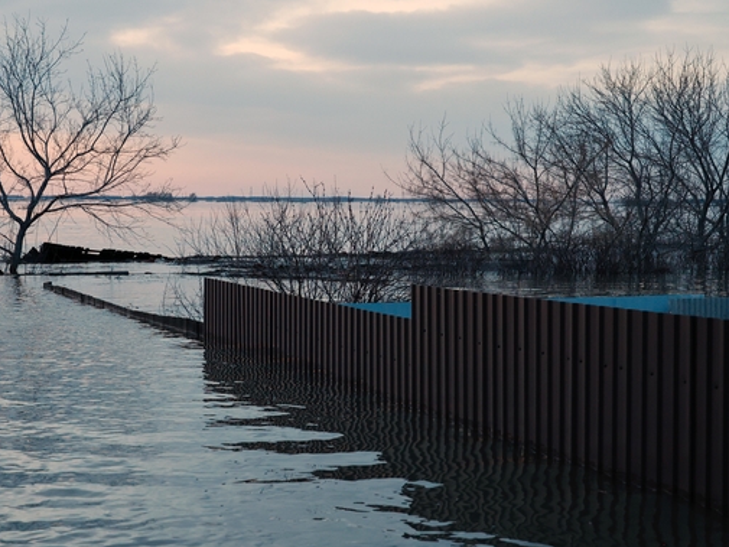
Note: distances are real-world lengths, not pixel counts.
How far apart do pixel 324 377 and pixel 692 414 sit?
711cm

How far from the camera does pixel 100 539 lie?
21.9 feet

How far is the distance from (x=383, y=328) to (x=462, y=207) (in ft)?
83.4

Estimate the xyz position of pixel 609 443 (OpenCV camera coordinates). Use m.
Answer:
(1.92, 1.33, 8.43)

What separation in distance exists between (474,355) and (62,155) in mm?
33507

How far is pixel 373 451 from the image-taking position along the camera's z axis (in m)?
9.49

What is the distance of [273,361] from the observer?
15649mm

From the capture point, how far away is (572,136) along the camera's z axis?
38497 millimetres

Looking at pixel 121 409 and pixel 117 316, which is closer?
pixel 121 409

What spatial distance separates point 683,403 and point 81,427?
581cm

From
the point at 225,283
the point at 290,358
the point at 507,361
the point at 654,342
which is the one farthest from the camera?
the point at 225,283

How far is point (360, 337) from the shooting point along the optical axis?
13.3 metres

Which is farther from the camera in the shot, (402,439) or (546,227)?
(546,227)

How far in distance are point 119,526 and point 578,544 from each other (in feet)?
9.68

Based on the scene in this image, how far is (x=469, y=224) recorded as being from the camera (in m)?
37.3

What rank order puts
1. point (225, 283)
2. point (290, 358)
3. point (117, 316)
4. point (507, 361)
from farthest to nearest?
1. point (117, 316)
2. point (225, 283)
3. point (290, 358)
4. point (507, 361)

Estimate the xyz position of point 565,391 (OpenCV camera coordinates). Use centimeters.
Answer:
(168, 99, 903)

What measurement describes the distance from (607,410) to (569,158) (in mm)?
30258

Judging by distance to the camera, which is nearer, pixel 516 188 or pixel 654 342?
pixel 654 342

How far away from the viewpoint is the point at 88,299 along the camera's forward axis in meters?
26.4

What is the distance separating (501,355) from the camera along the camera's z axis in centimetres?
1007

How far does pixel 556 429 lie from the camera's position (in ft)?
30.1

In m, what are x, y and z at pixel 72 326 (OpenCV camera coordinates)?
(-5.66, 1.04, 20.66)
